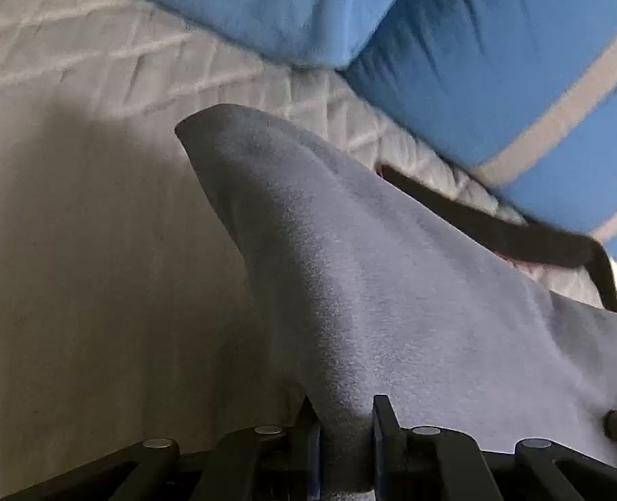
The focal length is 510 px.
How much distance separates the camera from pixel (147, 421)?

approximately 196 mm

How much distance separates the camera from pixel (338, 46)?

approximately 352 mm

How much distance separates the camera from pixel (118, 109)?

approximately 252 mm

How much distance separates the camera from pixel (525, 89)?

approximately 401 mm

